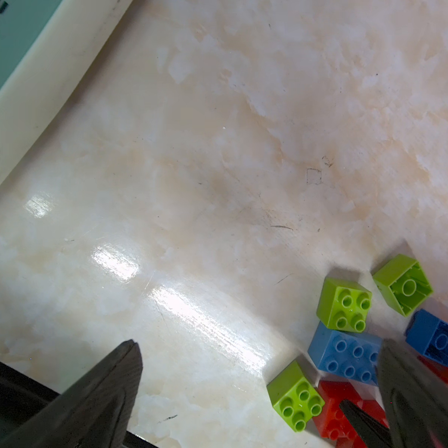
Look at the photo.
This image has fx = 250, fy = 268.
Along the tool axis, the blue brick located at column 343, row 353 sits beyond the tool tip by 7 centimetres.
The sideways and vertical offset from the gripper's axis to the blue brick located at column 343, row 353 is 7 centimetres to the right and 9 centimetres down.
